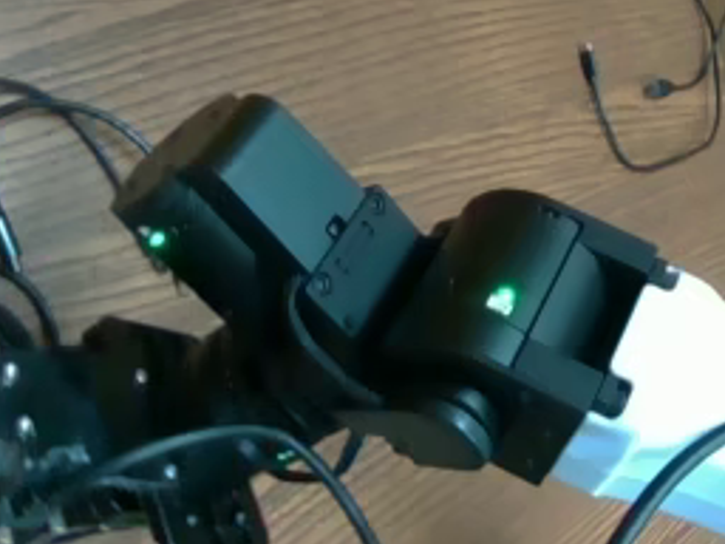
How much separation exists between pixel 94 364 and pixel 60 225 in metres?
0.166

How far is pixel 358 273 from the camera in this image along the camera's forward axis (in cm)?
29.6

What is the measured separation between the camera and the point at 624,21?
0.853 m

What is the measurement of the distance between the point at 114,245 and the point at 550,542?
1.266 ft

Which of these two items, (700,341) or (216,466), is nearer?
(700,341)

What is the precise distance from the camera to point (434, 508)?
2.012 ft

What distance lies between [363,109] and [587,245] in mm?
381

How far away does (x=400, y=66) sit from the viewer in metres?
0.667

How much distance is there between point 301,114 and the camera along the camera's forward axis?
1.988 feet

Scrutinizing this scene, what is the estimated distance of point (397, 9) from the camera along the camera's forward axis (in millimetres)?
676

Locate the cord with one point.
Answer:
(692, 1)

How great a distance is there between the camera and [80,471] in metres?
0.317

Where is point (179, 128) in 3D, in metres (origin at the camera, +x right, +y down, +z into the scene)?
(-0.060, -0.047, 0.310)

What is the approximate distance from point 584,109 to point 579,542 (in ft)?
1.194

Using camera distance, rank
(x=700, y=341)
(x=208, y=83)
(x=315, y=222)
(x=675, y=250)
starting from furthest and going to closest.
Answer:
1. (x=675, y=250)
2. (x=208, y=83)
3. (x=315, y=222)
4. (x=700, y=341)

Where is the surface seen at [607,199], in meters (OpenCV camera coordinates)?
(0.213, -0.062, 0.791)

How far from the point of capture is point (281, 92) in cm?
60.0

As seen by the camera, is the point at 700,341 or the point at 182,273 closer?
the point at 700,341
